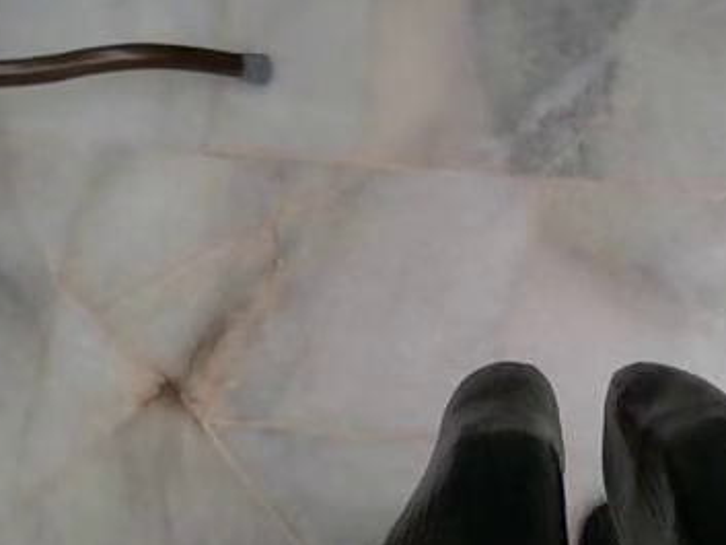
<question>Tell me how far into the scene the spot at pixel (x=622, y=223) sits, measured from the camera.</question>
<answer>0.682 meters.</answer>
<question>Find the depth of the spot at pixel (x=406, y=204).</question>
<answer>0.732 meters.</answer>
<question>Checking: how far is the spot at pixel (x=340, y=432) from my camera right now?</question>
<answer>0.686 meters.</answer>
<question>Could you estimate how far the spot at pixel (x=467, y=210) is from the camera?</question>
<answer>0.718 meters.</answer>
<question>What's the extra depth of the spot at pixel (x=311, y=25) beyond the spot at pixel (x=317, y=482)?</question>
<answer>0.140 meters.</answer>
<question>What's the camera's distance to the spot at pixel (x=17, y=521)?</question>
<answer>0.735 meters.</answer>
